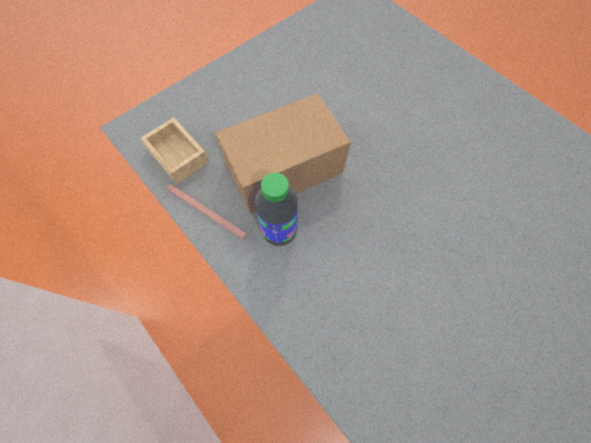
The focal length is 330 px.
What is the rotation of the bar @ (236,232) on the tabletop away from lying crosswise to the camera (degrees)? 34
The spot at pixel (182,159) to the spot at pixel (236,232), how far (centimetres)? 15.6
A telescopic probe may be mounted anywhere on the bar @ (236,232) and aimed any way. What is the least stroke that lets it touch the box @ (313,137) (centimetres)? 2.9
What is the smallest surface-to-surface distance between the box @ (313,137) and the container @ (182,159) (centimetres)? 2.8
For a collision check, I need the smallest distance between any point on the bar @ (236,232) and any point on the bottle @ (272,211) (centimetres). 2.2
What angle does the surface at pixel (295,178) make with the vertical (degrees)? 0
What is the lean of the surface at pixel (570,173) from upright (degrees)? 90
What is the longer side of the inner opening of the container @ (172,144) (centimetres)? 7.2
